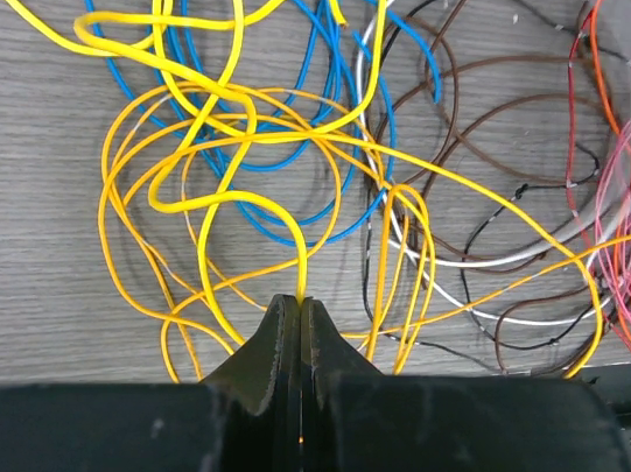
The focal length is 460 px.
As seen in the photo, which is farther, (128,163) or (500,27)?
(500,27)

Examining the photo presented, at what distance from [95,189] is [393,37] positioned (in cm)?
13.2

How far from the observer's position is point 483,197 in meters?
0.216

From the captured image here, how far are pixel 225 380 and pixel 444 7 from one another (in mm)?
180

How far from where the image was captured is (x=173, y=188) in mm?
178

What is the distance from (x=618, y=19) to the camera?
0.217 meters

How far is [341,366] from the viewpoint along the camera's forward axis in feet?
0.289

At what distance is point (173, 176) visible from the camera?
0.582 ft

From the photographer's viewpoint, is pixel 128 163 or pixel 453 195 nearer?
pixel 128 163

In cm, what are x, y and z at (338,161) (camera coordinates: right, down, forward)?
(1.0, -3.1, 19.3)

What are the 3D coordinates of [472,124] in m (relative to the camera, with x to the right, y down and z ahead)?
(0.070, -0.050, 0.207)

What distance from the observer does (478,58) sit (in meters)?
0.203

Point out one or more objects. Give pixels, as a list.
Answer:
- yellow cable (305, 259)

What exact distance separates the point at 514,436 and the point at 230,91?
0.155 m

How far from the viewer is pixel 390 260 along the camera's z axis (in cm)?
21.0

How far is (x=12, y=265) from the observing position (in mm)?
167

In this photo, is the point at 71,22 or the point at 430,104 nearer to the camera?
the point at 71,22

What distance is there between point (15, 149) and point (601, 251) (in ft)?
0.874
